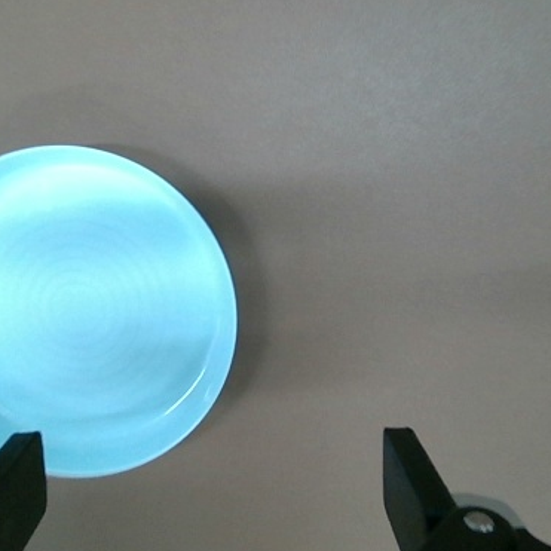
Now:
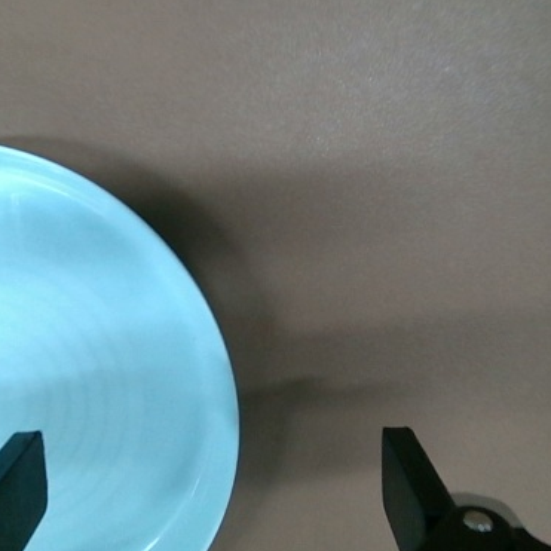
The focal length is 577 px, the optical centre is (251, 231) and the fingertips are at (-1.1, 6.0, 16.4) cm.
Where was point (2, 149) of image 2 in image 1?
[103, 153]
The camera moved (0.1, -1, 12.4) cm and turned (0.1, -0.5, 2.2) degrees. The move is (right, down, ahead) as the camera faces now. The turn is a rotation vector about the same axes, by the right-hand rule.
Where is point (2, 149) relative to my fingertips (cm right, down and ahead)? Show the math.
Same point in image 1: (103, 153)
Lens distortion: small
Corrected for the turn = (103, 153) rotated by (-0.1, 0.5, -2.2) degrees = (106, 160)
Parallax in x = 106 − 2 = 104 px
Pixels from centre = 106 − 251 = -145 px
Depth = (focal length × move right − pixels from centre × move ahead) ÷ parallax = (577 × 0.1 − (-145) × 12.4) ÷ 104 = (57.7 − (-1798)) ÷ 104 = 1855.7 ÷ 104 = 17.8 cm
Right of the camera = (x − centre x) × depth ÷ focal length = (2 − 251) × 17.8 ÷ 577 = -7.7 cm
Down from the camera = (y − centre y) × depth ÷ focal length = (149 − 231) × 17.8 ÷ 577 = -2.5 cm
From the fingertips = (right, down, depth) − fingertips = (-7.7, -2.5, 17.8) − (-1.1, 6.0, 16.4) = (-6.6, -8.5, 1.4) cm
Between the fingers? no
